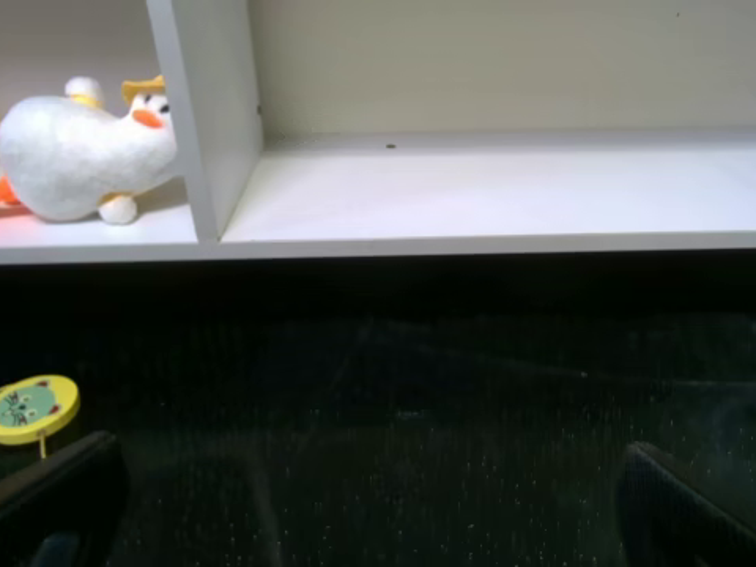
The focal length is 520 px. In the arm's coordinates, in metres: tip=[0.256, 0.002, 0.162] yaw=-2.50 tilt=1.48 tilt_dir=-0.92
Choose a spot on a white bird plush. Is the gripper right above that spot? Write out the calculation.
White bird plush: at (84, 158)
Spot straight below the gripper: below the image
Offset right in the image ≈ -0.179 m
Offset up in the image ≈ 0.233 m
Image right, in the arm's axes = (cos(yaw), sin(yaw)) = (cos(-2.50), sin(-2.50)) = (-0.801, -0.598)
Image up, in the arm's axes = (-sin(yaw), cos(yaw)) = (0.598, -0.801)
Move = offset right · image right + offset up · image up = -0.179 · (-0.801, -0.598) + 0.233 · (0.598, -0.801) = (0.283, -0.080) m
New position = tip + move = (0.256, 0.002) + (0.283, -0.080) = (0.539, -0.078) m
Length of the move = √(0.283² + (-0.080)²) = 0.294 m
Lined up (within 0.02 m)? 0.294 ≥ 0.02, so no
